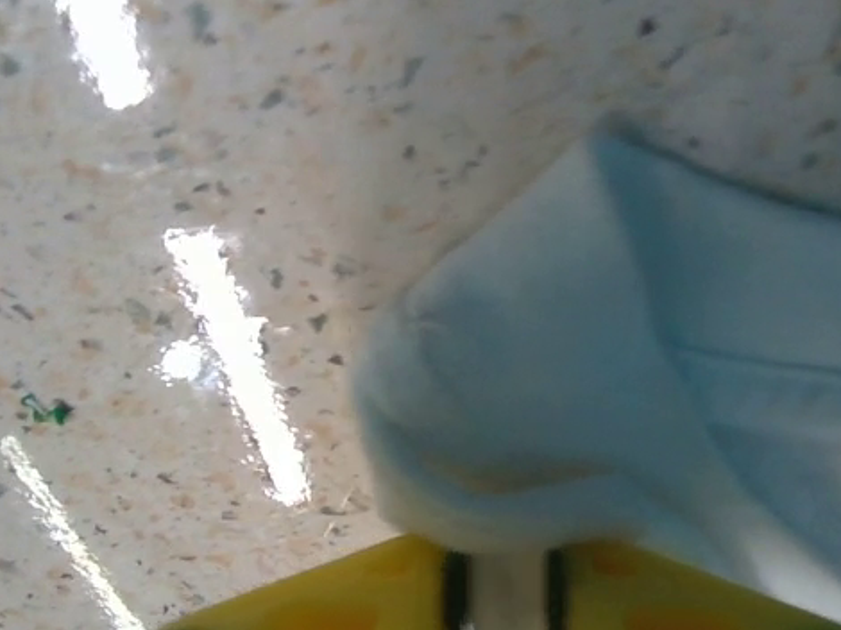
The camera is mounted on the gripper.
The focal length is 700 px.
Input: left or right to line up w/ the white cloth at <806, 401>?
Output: right
